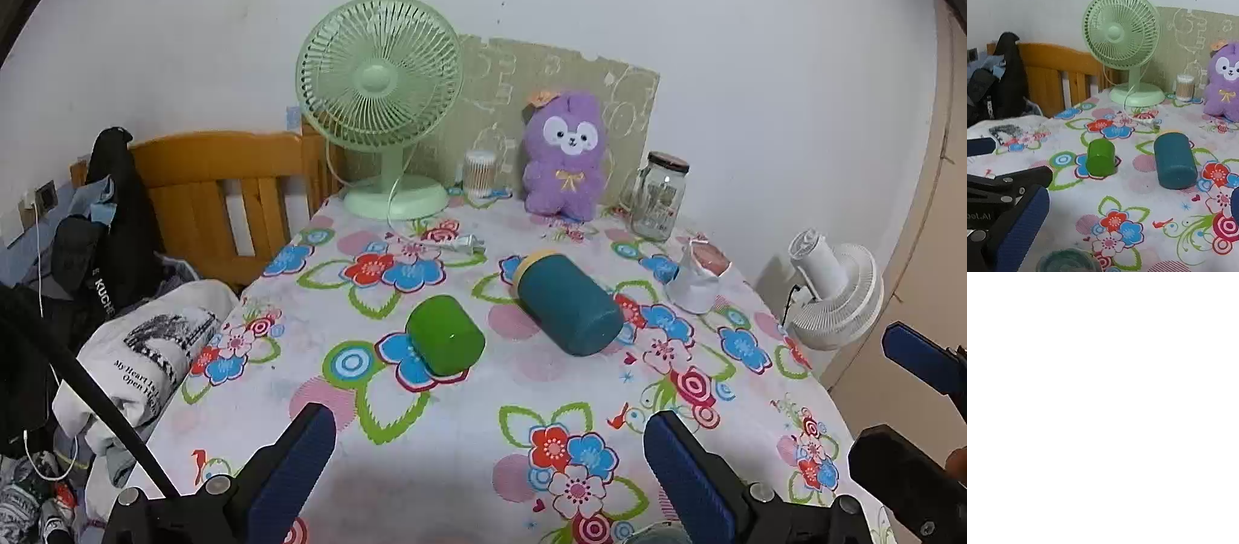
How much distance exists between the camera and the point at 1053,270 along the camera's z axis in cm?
18.3

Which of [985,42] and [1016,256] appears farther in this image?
[985,42]

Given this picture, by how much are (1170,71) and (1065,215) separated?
0.573 meters

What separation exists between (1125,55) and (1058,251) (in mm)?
485

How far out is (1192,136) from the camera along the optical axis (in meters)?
0.490

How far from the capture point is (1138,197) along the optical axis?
0.348 meters

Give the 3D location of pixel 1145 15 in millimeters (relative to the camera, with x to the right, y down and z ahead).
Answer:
(93, -286, 482)

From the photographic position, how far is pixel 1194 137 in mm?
490

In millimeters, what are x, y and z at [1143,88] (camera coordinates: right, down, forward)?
(127, -150, 708)

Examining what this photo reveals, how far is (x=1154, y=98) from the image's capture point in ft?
2.168

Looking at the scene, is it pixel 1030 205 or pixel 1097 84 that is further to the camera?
pixel 1097 84

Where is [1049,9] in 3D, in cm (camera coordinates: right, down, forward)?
(-26.1, -55.6, 89.5)

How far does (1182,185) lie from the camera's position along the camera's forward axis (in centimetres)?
34.6

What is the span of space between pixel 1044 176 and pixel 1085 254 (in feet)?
0.281

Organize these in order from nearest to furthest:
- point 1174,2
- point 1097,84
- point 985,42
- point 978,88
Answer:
1. point 1174,2
2. point 1097,84
3. point 978,88
4. point 985,42

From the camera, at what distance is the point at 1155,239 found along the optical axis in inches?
10.91

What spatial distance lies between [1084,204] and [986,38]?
4.605 feet

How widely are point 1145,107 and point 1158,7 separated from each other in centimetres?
33.2

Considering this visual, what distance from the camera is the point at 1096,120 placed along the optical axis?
584 millimetres

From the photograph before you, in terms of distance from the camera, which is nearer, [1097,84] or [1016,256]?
[1016,256]

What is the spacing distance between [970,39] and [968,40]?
1.5 cm

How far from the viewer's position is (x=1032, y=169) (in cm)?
17.3

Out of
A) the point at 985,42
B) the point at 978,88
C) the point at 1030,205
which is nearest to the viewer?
the point at 1030,205
